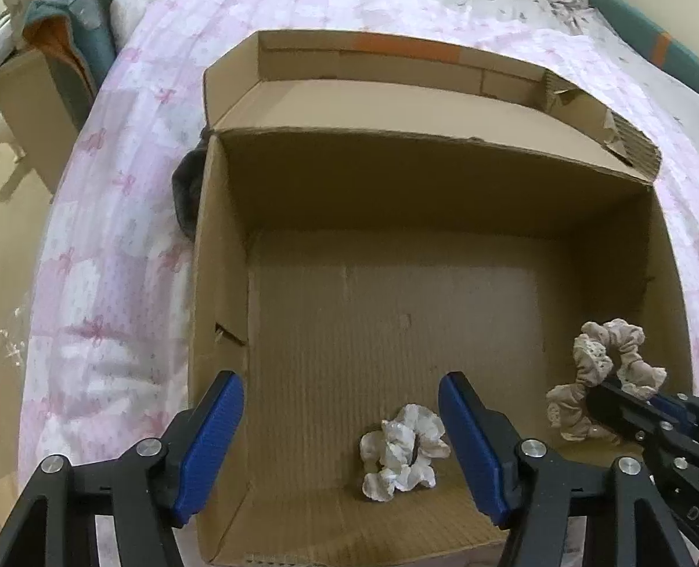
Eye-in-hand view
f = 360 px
* **distance to the pink quilted bed at pixel column 113, row 235 minus distance to the cardboard box at pixel column 223, row 247:** 3 in
* **viewer distance to the white scrunchie at pixel column 403, row 453:** 7 in
* **pixel column 493, row 444 distance to camera:** 3 in
* **nearer the camera, pixel column 350, row 449 or pixel column 201, row 53:** pixel column 350, row 449
* **pixel column 159, row 323 depth (from camera):** 9 in
* **pixel column 540, row 407 distance from viewpoint:** 9 in
* **pixel column 319, row 377 camera distance:** 8 in
* **depth reading for pixel column 315, row 383:** 8 in
